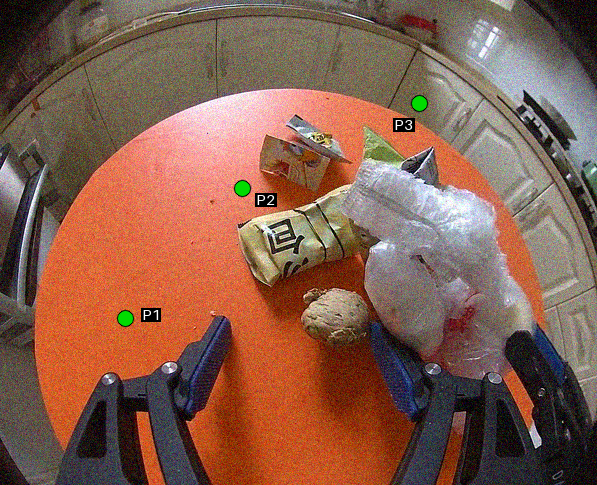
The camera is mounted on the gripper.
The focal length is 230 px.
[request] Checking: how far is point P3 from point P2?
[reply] 101.8 cm.
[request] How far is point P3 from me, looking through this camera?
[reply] 74.2 cm.
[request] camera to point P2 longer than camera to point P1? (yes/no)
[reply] Yes.
